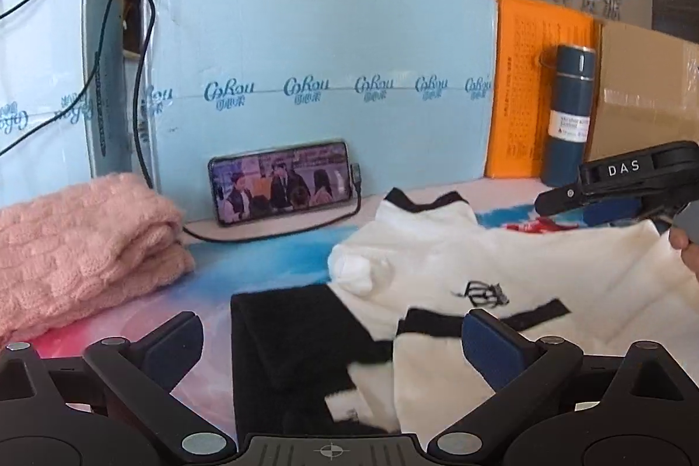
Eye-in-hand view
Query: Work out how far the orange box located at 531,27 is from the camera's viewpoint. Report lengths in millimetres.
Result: 590 millimetres
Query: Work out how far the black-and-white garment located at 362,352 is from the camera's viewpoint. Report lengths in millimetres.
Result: 267 millimetres
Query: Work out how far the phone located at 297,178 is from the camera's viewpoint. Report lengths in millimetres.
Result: 496 millimetres
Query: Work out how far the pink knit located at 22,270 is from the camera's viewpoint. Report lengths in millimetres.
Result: 254 millimetres
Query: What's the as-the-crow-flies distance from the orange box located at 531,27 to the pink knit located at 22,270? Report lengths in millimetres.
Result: 713 millimetres
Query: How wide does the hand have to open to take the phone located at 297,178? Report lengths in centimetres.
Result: 7.3 centimetres
